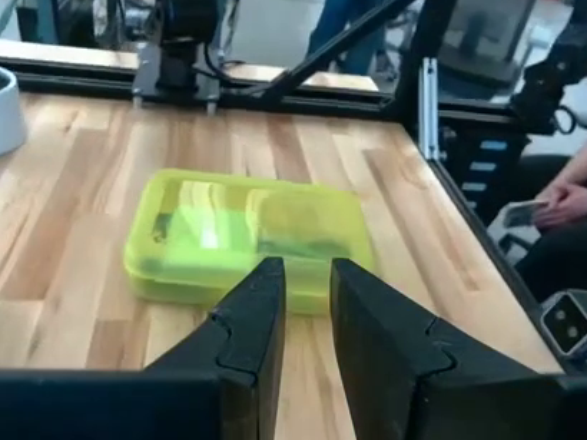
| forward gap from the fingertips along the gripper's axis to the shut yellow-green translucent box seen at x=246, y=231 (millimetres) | 292 |
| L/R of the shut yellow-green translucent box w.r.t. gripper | left |
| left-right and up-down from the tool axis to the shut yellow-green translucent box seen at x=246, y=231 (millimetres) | left: 34, down: 116 |
